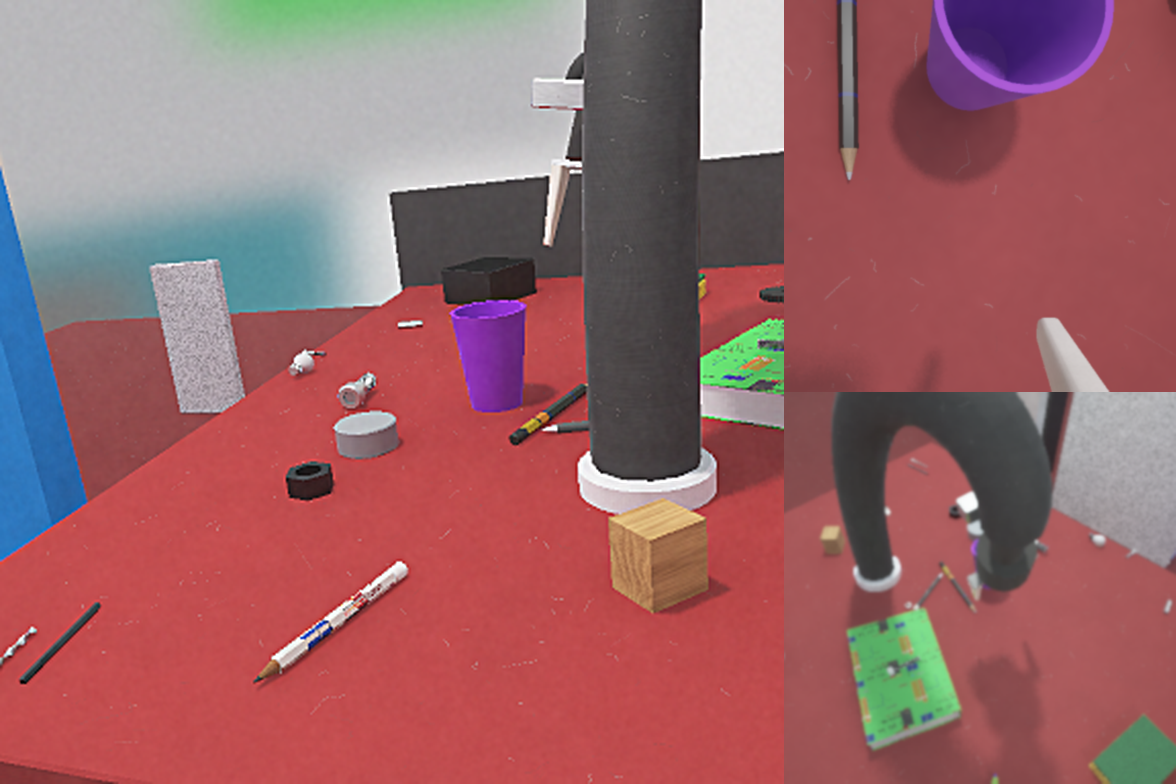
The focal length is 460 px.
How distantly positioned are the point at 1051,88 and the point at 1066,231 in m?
0.117

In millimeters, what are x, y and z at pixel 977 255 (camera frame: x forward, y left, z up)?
(255, 2, -33)

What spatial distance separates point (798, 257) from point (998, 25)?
0.519 ft

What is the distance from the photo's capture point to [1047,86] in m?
0.169

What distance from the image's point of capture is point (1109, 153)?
27.4cm

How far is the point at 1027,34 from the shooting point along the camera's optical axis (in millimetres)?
229

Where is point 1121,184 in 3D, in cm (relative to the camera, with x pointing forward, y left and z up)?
(27.7, -8.2, 0.7)

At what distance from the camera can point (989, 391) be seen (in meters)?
0.257

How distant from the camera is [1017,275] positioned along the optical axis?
10.26 inches

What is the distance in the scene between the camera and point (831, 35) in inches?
9.25

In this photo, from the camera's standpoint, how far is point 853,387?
23.8cm

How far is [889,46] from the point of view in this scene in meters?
0.243

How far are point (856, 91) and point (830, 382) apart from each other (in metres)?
0.151

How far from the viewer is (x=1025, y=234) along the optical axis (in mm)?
262

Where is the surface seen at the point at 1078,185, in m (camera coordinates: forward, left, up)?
(0.270, -0.056, 0.006)
